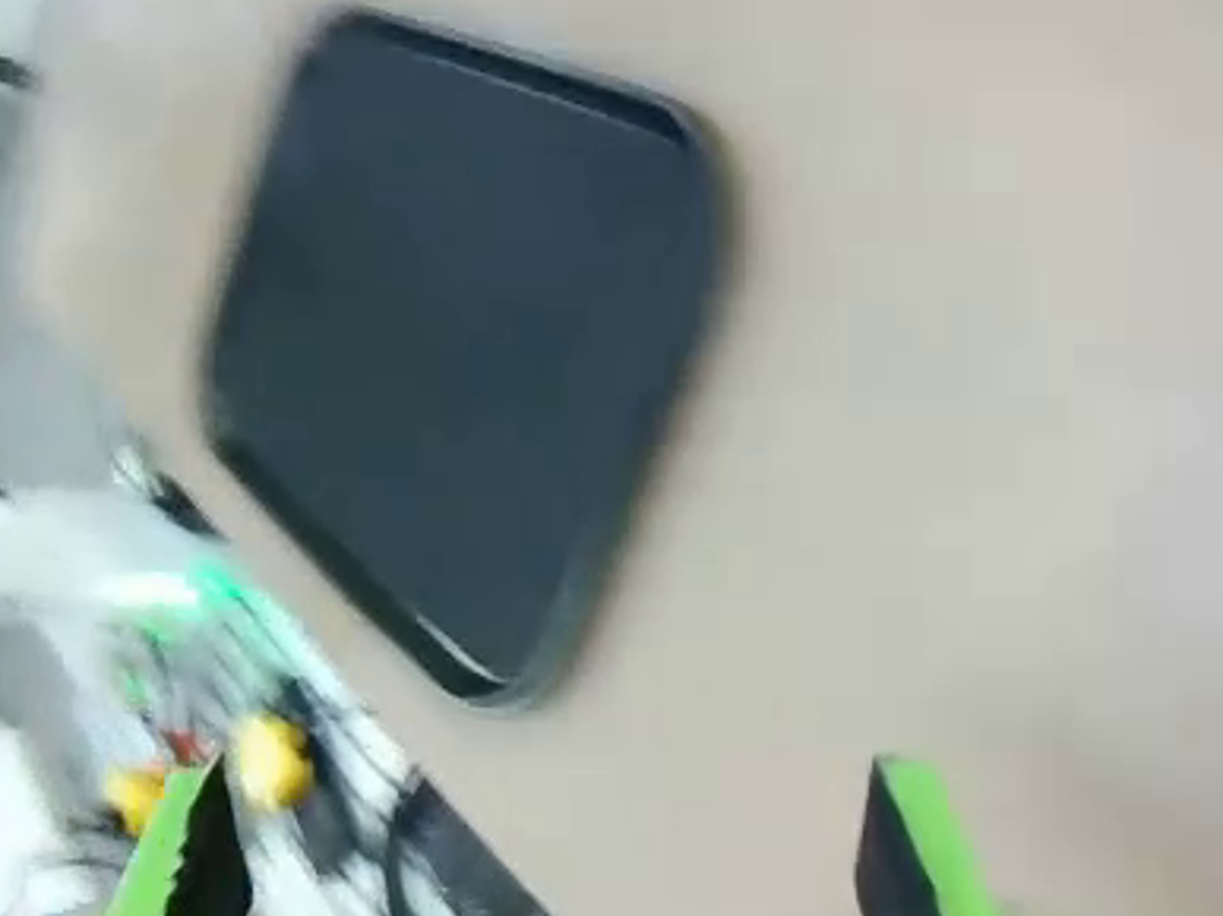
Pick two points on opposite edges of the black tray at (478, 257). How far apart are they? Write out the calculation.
Real size ≈ 26.5 cm
Edge pixels: (366, 614), (540, 63)
Apparent size = √((540 − 366)² + (614 − 63)²) = 578 px
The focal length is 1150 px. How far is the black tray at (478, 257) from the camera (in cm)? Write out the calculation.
Distance = focal length × real size / apparent size = 1150 × 26.5 / 578 = 52.7 cm
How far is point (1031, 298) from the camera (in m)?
0.324
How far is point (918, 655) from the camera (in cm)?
34.6
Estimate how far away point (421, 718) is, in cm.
51.7
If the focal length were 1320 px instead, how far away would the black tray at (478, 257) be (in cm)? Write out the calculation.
Distance = focal length × real size / apparent size = 1320 × 26.5 / 578 = 60.5 cm
